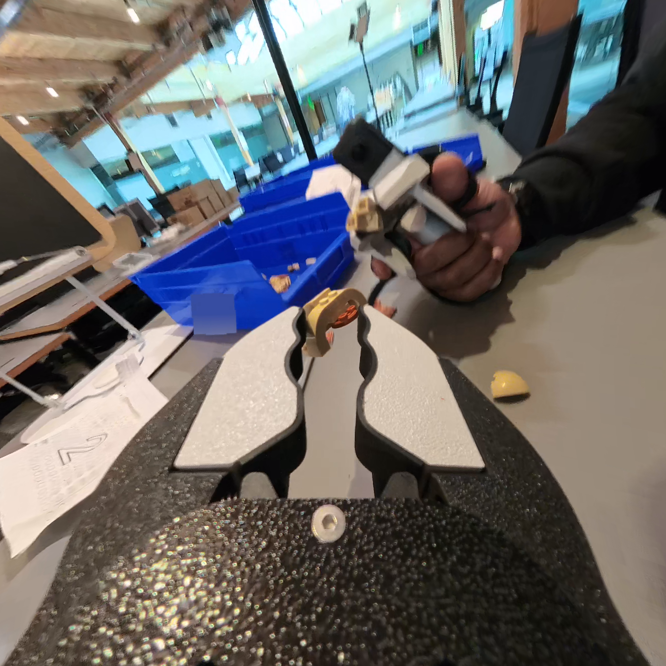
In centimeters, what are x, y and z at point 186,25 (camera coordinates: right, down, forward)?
(-237.1, -495.8, 451.0)

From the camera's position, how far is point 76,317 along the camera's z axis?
4.458ft

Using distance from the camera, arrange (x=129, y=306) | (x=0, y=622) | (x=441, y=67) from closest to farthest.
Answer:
(x=0, y=622), (x=129, y=306), (x=441, y=67)

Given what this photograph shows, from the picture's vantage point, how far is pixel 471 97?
343.9cm

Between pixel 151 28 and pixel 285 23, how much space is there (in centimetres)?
219.7

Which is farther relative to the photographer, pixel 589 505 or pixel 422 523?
pixel 589 505

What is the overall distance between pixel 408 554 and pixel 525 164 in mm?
371

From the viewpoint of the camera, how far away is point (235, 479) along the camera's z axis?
0.202 feet

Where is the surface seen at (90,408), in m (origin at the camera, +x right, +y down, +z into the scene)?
(-0.305, 0.095, 0.352)

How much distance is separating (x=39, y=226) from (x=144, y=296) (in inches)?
73.21

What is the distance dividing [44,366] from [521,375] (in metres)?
1.879

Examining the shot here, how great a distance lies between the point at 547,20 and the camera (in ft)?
3.464

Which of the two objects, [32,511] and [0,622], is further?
[32,511]

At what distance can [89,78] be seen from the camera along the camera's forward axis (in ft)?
15.260

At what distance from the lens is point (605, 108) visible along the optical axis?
0.282 m

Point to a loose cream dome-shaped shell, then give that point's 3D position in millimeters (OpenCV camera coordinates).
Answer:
(510, 385), at (114, 34, 179)

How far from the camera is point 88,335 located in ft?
6.045

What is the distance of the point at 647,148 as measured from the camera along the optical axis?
0.263 metres
